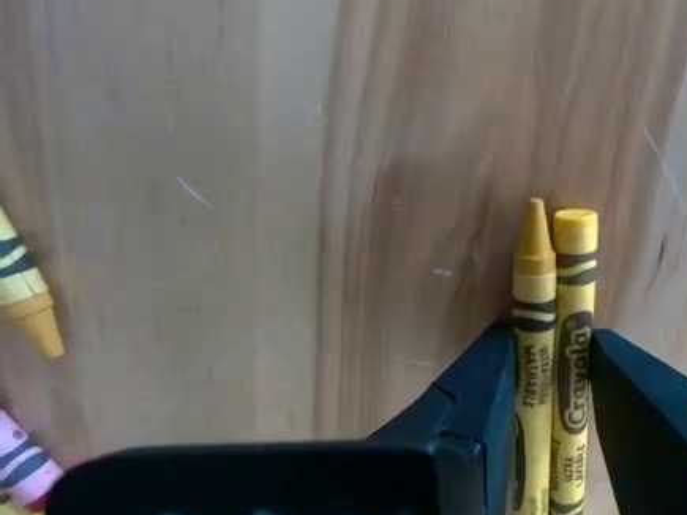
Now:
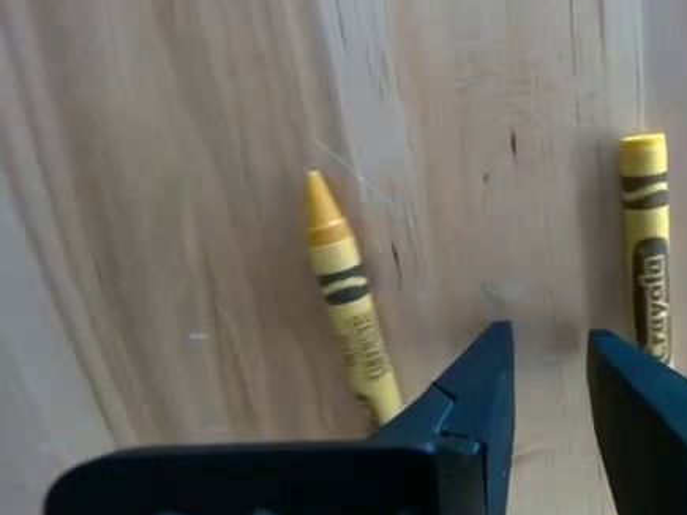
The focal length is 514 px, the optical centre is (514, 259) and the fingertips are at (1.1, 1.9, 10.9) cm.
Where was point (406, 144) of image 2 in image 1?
out of view
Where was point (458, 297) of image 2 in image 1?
out of view
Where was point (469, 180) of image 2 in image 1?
out of view
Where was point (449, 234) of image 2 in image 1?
out of view
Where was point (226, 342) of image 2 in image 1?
[468, 280]
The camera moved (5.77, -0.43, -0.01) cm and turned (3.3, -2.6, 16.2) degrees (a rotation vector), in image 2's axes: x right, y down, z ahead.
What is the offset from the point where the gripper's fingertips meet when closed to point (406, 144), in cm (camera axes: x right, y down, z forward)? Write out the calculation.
Same point in image 1: out of view, so can't triangulate
Depth ≈ 9.7 cm
Right of the camera = (x - centre x) × depth / focal length = (406 - 514) × 9.7 / 514 = -2.0 cm
Down from the camera = (y - centre y) × depth / focal length = (144 - 259) × 9.7 / 514 = -2.2 cm
Offset = (right, down, depth) - fingertips = (-2.0, -2.2, 9.7) - (1.1, 1.9, 10.9) = (-3.1, -4.1, -1.2) cm
If I closed now, would that point be between the fingertips? no
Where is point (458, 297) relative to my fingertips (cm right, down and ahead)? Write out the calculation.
Same point in image 1: out of view, so can't triangulate
Depth ≈ 10.7 cm
Right of the camera = (x - centre x) × depth / focal length = (458 - 514) × 10.7 / 514 = -1.2 cm
Down from the camera = (y - centre y) × depth / focal length = (297 - 259) × 10.7 / 514 = 0.8 cm
Offset = (right, down, depth) - fingertips = (-1.2, 0.8, 10.7) - (1.1, 1.9, 10.9) = (-2.3, -1.1, -0.2) cm
If I closed now, would that point be between the fingertips? maybe
